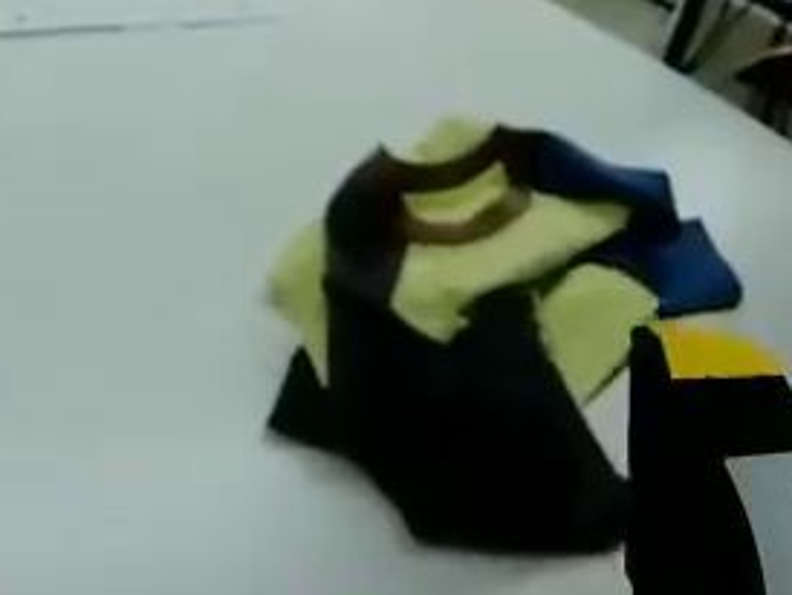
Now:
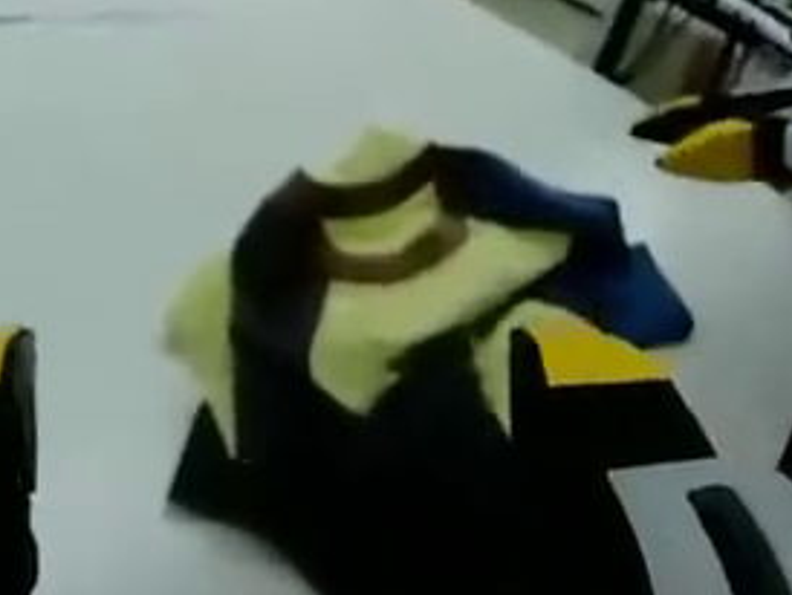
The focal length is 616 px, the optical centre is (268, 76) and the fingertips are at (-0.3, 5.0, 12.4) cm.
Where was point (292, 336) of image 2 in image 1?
[377, 283]
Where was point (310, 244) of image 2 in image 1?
[392, 213]
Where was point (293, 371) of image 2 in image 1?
[376, 313]
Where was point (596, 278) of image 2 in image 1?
[651, 247]
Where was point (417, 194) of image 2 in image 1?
[487, 172]
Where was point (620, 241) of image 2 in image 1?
[671, 212]
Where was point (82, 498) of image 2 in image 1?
[177, 430]
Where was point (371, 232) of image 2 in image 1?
[445, 203]
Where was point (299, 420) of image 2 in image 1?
[379, 360]
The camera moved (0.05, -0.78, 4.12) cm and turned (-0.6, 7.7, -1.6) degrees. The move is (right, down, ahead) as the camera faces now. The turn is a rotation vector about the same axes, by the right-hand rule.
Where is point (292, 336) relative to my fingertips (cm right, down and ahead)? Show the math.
Match in image 1: (377, 283)
Lens distortion: large, but it mostly cancels out here
Without the rotation = (377, 283) rotated by (0.6, -7.7, 1.6) degrees = (287, 275)
Shift in y = 275 - 336 = -61 px
Pixels from centre = 275 - 76 = 199 px
Depth = (focal length · move down - pixels from centre · move ahead) / shift = (616 · (-0.78) - 199 · 4.12) / (-61) = (-480.48 - 819.88) / (-61) = -1300.36 / (-61) = 21.3 cm
Right of the camera ≈ 0.9 cm
Down from the camera ≈ 9.6 cm
Offset = (right, down, depth) - fingertips = (0.9, 9.6, 21.3) - (-0.3, 5.0, 12.4) = (1.2, 4.6, 8.9) cm
Between the fingers? no
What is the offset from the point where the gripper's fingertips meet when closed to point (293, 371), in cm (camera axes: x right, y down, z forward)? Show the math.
Match in image 1: (376, 313)
Lens distortion: too large to triangulate
Depth ≈ 19.0 cm
Right of the camera ≈ 0.8 cm
Down from the camera ≈ 9.9 cm
Offset = (right, down, depth) - fingertips = (0.8, 9.9, 19.0) - (-0.3, 5.0, 12.4) = (1.1, 4.9, 6.6) cm
Between the fingers? no
